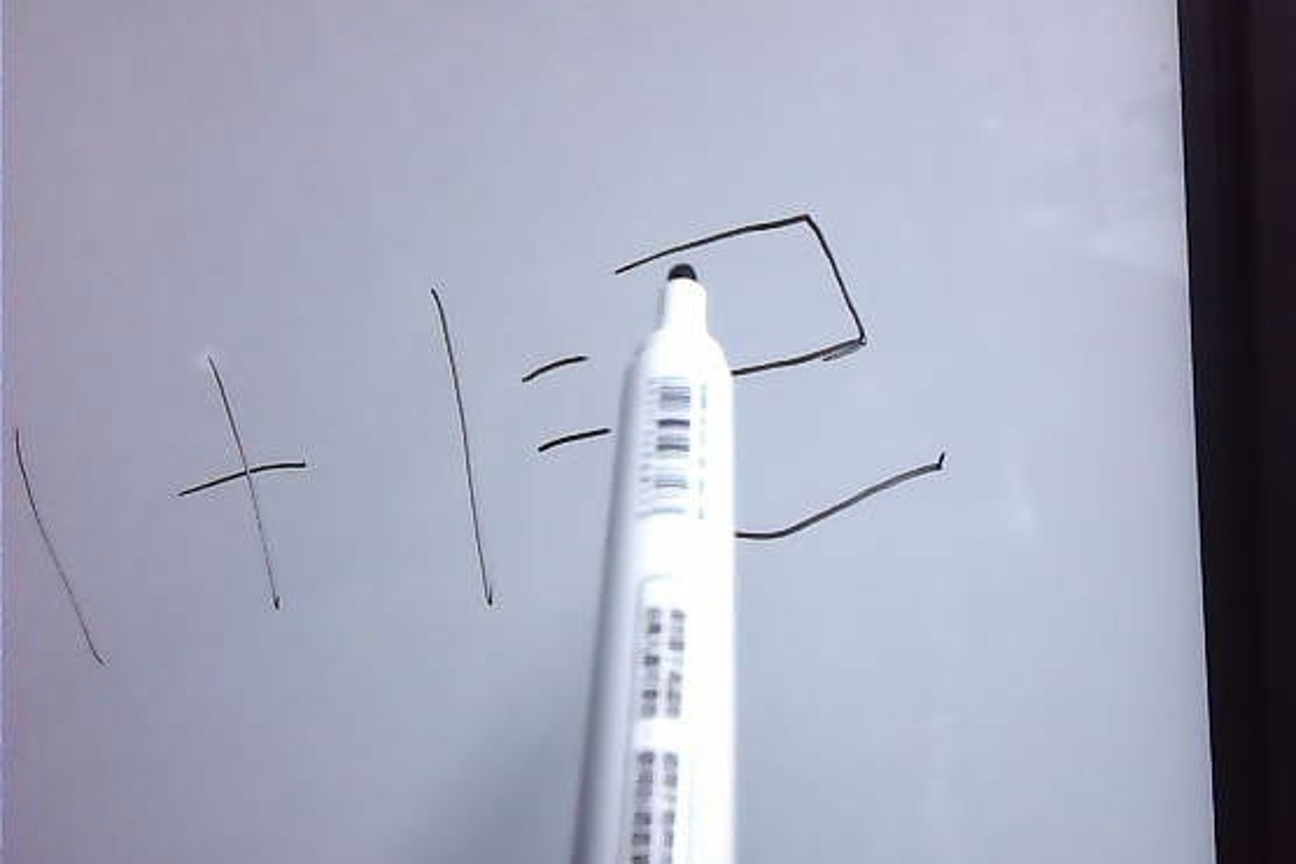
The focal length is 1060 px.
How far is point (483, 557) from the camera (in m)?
0.43
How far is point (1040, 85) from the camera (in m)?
0.35
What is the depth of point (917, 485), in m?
0.39
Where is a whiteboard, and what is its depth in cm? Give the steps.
Position in the image: (1005, 776)
Opposite edges: (43, 504), (1194, 504)
Span in pixels = 1194 − 43 = 1151 px
Actual span ≈ 47.2 cm
Distance = focal length × actual span / span in pixels = 1060 × 47.2 / 1151 = 43.5 cm
